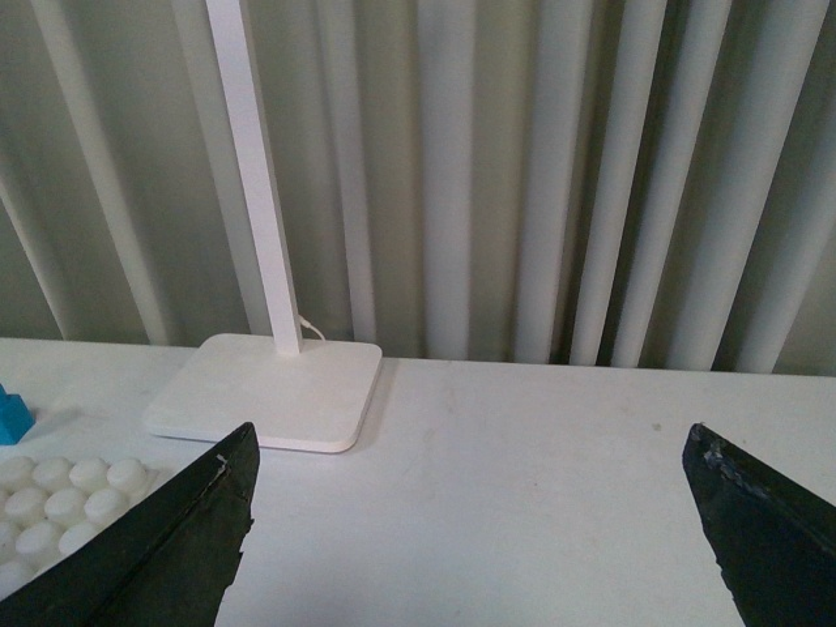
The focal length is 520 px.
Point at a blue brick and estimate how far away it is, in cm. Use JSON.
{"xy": [16, 418], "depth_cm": 47.5}
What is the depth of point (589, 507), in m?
0.405
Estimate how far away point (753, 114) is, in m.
0.439
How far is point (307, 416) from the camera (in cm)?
48.3
